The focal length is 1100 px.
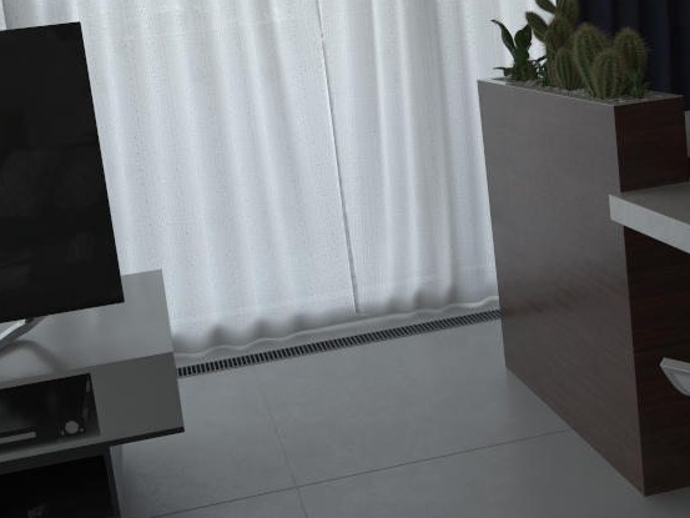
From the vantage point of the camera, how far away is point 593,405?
2.95 metres

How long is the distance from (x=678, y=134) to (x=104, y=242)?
1415 mm

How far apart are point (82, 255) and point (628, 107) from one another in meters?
1.37

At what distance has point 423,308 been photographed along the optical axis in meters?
4.45

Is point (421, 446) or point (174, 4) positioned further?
point (174, 4)

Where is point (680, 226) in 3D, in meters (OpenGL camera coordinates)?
(0.68, 0.07, -2.20)

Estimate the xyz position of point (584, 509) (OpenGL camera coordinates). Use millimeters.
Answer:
(579, -603, -2693)

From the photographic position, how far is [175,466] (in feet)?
10.7

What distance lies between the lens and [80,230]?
2747mm

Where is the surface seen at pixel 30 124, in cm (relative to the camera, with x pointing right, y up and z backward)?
(-76, 33, -267)

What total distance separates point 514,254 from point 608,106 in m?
0.95

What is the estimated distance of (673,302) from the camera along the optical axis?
2619mm

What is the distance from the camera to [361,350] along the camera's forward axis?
4056 millimetres

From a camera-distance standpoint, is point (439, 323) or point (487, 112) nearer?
point (487, 112)

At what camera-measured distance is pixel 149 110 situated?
403 cm

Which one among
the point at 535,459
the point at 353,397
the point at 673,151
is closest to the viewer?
the point at 673,151

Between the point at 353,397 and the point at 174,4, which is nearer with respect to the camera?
the point at 353,397

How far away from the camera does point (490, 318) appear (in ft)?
13.9

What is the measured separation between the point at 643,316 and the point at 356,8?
193cm

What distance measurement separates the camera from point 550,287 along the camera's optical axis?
3125 mm

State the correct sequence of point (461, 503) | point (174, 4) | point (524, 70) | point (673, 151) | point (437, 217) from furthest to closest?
1. point (437, 217)
2. point (174, 4)
3. point (524, 70)
4. point (461, 503)
5. point (673, 151)

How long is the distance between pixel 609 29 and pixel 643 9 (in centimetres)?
20

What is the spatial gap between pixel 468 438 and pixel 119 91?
1820 mm
